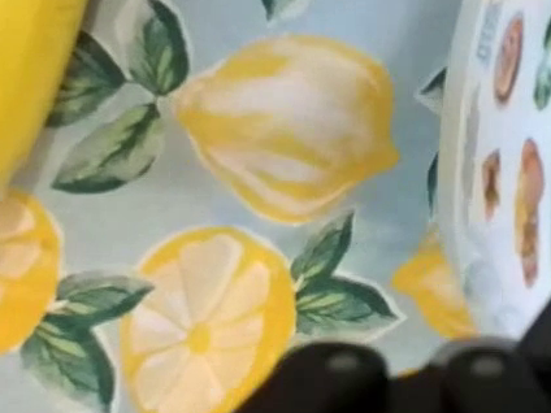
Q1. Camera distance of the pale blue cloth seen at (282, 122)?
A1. Approx. 0.351 meters

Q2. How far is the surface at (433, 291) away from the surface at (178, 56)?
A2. Approx. 0.137 meters

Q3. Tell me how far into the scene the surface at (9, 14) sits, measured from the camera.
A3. Approx. 0.295 meters

